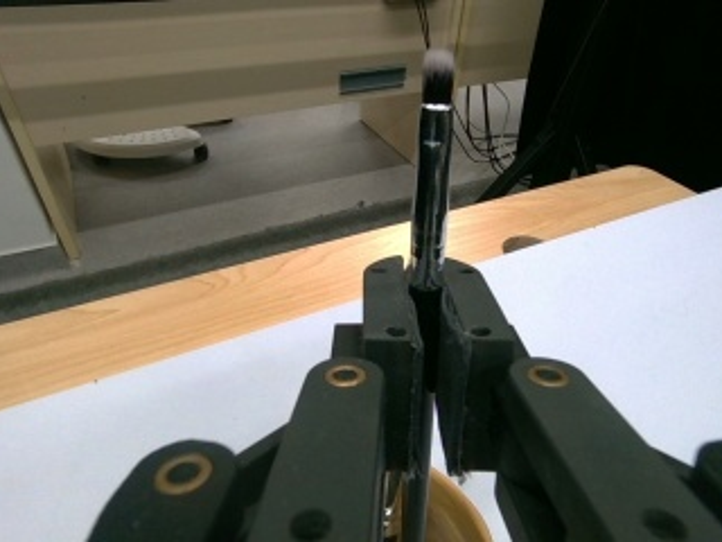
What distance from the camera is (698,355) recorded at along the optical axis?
1.034ft

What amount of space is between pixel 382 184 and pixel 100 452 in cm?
151.4

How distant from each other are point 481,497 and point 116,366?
0.23m

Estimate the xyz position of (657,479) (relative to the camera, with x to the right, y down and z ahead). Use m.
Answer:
(0.032, 0.022, 0.052)

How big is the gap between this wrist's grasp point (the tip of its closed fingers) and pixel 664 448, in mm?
231

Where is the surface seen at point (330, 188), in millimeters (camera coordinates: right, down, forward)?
(-101, -278, 1659)

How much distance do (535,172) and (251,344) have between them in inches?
54.62

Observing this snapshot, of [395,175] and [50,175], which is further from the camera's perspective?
[395,175]

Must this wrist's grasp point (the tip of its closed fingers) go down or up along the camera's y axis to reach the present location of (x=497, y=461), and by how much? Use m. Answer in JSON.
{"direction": "down", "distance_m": 0.024}

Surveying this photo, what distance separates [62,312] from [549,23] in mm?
1337

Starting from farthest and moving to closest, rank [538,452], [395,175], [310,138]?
[310,138]
[395,175]
[538,452]

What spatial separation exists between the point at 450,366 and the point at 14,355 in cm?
33.7

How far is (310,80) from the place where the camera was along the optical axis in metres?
1.34

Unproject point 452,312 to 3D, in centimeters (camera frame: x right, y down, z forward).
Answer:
(1.7, 0.8, 9.0)

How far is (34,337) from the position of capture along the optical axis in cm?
33.2

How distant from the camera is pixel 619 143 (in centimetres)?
141.6

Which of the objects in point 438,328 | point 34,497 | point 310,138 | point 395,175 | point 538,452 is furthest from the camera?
point 310,138

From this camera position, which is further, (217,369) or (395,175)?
(395,175)

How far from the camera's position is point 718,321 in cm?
34.1

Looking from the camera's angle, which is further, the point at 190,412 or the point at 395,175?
the point at 395,175

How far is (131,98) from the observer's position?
1.18m

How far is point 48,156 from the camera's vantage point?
51.70 inches

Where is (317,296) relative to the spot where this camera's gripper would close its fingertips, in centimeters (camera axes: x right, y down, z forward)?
(-4.4, 1.2, 25.9)

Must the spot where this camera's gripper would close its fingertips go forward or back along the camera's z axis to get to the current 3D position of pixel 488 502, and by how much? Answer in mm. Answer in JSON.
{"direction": "forward", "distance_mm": 122}

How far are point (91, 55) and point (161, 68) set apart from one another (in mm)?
146

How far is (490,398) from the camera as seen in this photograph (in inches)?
3.16

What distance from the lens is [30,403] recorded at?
27.1 centimetres
